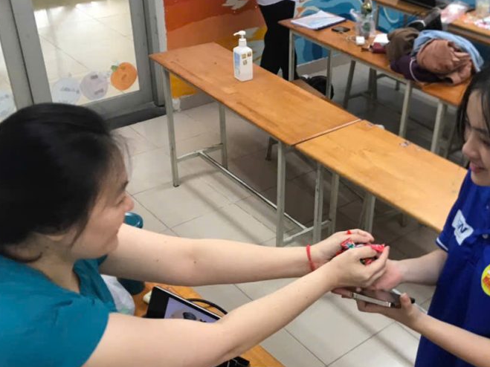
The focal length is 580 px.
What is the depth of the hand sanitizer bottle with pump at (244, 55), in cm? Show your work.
Endpoints: (243, 30), (243, 81)
Real span ≈ 28.1 cm
Span in pixels = 81 - 30 = 51 px
Distance = focal length × real span / span in pixels = 580 × 28.1 / 51 = 319.6 cm
